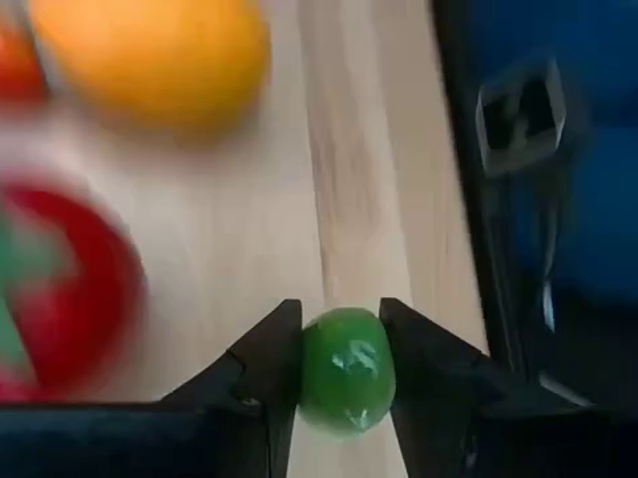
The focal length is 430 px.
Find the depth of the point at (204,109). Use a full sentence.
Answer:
The camera is separated from the point at (204,109) by 14.6 centimeters.
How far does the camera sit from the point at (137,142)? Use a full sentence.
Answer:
The point at (137,142) has a depth from the camera of 16.8 centimeters.
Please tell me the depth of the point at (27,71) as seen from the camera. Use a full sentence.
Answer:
The estimated depth of the point at (27,71) from the camera is 13.5 centimeters.
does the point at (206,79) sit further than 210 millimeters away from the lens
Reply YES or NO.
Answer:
NO.
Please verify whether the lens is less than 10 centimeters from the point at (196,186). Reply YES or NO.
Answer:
NO.
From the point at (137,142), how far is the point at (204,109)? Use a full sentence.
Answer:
The point at (137,142) and the point at (204,109) sit about 4.0 centimeters from each other.
